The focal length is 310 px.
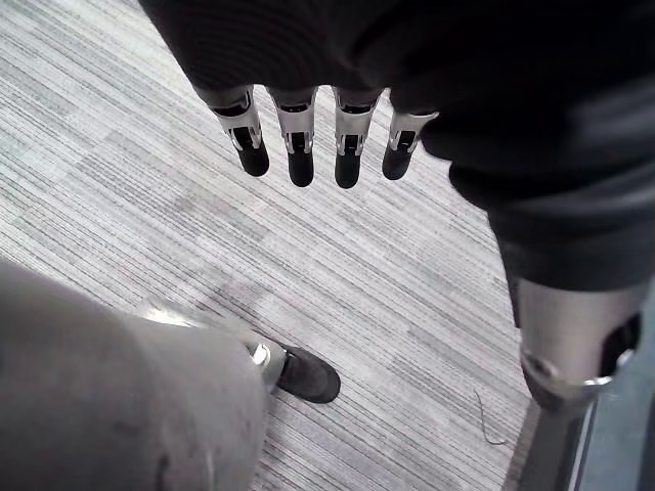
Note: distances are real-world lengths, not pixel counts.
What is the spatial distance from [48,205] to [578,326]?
28.30 inches

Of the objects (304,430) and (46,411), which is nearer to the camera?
(46,411)

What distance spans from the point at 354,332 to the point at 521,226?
514mm

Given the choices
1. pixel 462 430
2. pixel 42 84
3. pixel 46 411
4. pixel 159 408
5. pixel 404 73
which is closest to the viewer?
pixel 404 73

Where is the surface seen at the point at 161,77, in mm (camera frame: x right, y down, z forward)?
(-362, -367, 643)

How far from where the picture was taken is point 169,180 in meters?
0.584

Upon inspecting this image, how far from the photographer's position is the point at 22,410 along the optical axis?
8.5cm

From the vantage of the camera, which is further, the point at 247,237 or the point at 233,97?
the point at 247,237

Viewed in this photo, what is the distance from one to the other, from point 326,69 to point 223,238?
53.0cm

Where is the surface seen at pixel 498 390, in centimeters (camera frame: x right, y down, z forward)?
(30.0, 25.0, 57.5)

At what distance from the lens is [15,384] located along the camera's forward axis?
0.277 ft

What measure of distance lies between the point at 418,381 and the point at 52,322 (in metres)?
0.549

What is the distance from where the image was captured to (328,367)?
52.8 cm

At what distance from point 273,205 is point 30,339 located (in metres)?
0.536

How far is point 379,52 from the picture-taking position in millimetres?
61

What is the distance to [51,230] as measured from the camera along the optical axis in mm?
517

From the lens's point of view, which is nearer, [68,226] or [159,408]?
[159,408]

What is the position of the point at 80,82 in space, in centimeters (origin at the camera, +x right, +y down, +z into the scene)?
(-50.1, -33.8, 60.5)

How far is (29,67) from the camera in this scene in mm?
591

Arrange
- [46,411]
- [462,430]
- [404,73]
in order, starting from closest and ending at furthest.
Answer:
1. [404,73]
2. [46,411]
3. [462,430]

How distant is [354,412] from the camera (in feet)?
1.694

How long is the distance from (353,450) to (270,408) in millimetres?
148

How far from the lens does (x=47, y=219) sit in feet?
1.708
